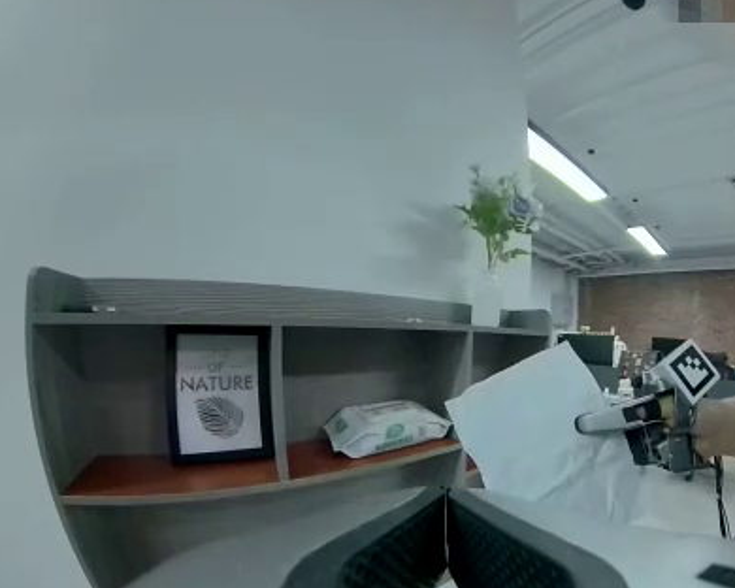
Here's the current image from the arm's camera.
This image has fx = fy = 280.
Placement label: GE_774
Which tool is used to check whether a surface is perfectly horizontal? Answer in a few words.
A spirit level

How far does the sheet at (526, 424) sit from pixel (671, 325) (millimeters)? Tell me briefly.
About 4982 mm, straight-line.

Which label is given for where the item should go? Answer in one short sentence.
The placement label is GE_774.

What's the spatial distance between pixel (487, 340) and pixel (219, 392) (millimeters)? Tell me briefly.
Estimated: 571 mm.

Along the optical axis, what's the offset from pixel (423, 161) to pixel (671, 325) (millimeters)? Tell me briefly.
Estimated 2122 mm.

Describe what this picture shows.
A gripper's-eye view of a gray wall shelf holding a framed print, a white plastic packet and a plant, while another gripper at the right holds a white sheet in an office-like room.

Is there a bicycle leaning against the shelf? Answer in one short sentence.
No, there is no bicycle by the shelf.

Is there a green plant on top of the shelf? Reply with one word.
Yes

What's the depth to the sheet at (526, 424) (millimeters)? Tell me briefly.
About 290 mm.

